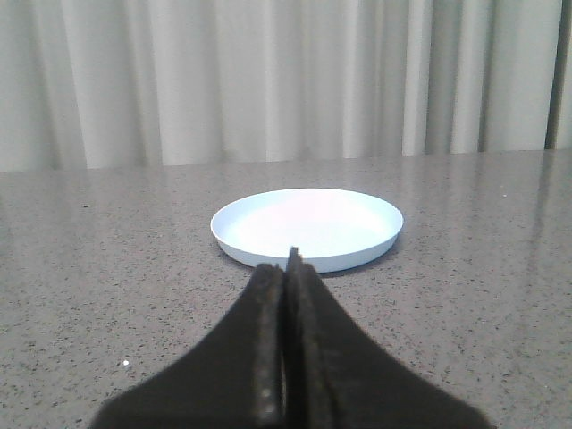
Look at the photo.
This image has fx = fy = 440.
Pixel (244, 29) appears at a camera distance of 70.3 cm.
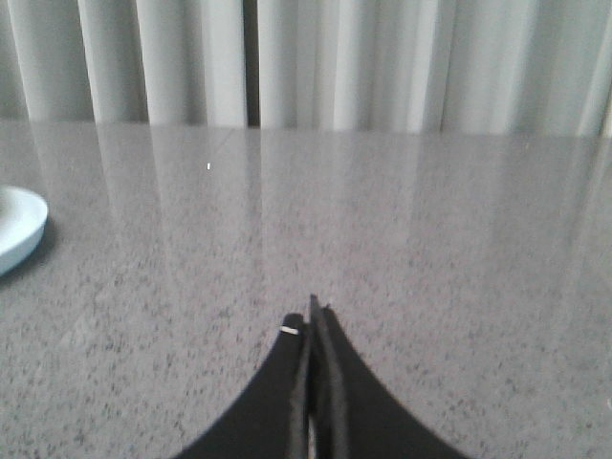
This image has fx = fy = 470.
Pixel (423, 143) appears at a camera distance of 67.1 cm.
